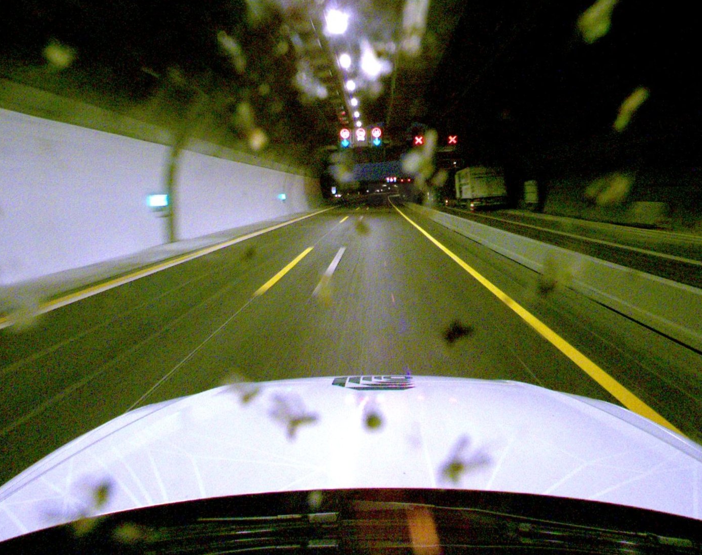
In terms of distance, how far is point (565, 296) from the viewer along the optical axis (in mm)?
7005

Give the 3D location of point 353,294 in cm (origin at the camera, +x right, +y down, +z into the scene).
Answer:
(4, 21, 754)

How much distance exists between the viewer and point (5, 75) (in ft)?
25.4

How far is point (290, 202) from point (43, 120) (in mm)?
27926

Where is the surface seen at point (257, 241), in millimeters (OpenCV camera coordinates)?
(-3038, -1200, 16067)

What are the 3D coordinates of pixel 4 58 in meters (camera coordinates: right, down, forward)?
(-5.59, -3.46, 7.61)

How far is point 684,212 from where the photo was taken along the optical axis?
52.0 feet

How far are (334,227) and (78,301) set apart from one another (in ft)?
47.5

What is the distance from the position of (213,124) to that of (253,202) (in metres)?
9.07

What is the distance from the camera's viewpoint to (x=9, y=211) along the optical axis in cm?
887

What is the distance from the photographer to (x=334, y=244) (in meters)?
14.6

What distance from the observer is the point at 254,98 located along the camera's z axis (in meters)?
18.7

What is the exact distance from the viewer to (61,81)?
8972 mm

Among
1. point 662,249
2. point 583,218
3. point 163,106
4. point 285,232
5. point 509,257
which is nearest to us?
point 509,257

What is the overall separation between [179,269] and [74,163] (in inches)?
130

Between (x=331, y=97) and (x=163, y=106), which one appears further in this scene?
(x=331, y=97)

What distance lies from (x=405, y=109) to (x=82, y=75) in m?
21.0

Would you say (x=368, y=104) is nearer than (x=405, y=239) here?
No

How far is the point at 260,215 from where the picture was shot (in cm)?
2715

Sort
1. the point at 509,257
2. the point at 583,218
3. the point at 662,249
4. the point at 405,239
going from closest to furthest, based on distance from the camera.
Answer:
1. the point at 509,257
2. the point at 662,249
3. the point at 405,239
4. the point at 583,218

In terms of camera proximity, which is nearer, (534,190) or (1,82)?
(1,82)

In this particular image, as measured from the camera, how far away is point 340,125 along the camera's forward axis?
37.7 meters

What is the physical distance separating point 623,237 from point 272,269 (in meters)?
10.7
